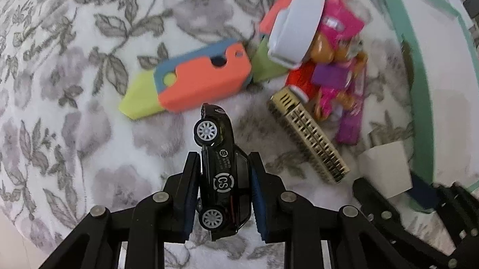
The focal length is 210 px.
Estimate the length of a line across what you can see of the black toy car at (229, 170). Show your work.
Real span ≈ 2.4 cm
Opposite edges: (201, 172), (249, 170)
Apparent span = √((249 - 201)² + (172 - 170)²) = 48 px
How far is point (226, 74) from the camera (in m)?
0.143
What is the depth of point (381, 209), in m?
0.090
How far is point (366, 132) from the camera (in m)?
0.149
